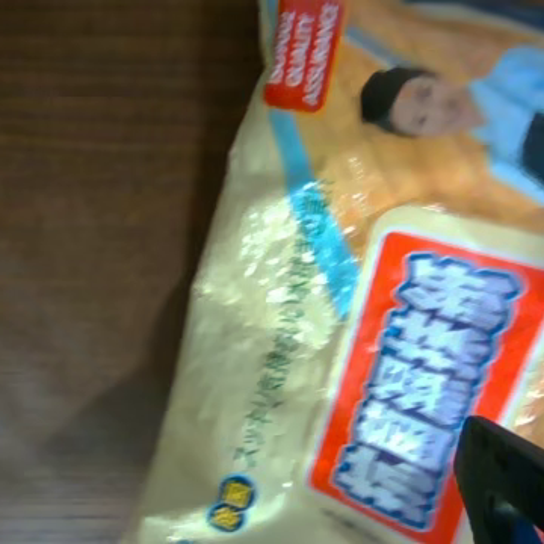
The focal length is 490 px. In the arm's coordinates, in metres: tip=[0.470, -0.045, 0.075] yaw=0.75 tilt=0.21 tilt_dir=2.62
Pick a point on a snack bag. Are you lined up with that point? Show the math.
Snack bag: at (464, 165)
Where the gripper would land: (229, 324)
Offset right in the picture ≈ 0.058 m
Offset up in the picture ≈ 0.053 m
Picture right, in the arm's axes = (cos(yaw), sin(yaw)) = (cos(0.75), sin(0.75)) = (0.732, 0.682)
Picture up, in the arm's axes = (-sin(yaw), cos(yaw)) = (-0.682, 0.732)
Move = offset right * picture right + offset up * picture up = 0.058 * (0.732, 0.682) + 0.053 * (-0.682, 0.732) = (0.006, 0.078) m
Goal = tip + move = (0.470, -0.045) + (0.006, 0.078) = (0.476, 0.033) m
Length of the move = sqrt(0.006^2 + 0.078^2) = 0.078 m
Lined up (within 0.02 m)? 0.078 >= 0.02, so no
